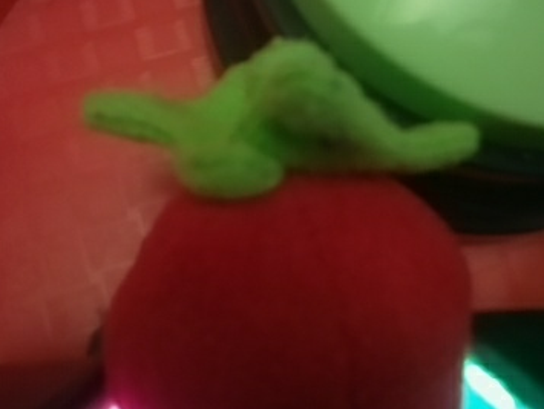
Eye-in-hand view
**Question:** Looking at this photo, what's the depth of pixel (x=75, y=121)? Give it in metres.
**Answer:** 0.084 m

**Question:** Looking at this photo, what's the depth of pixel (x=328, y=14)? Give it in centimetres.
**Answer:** 5.8 cm

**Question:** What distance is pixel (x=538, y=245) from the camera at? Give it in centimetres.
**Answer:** 8.5 cm

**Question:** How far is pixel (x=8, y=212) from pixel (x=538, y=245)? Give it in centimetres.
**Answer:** 8.8 cm

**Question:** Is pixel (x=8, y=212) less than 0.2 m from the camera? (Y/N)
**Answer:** Y

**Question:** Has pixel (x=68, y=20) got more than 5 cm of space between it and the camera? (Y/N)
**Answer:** Y

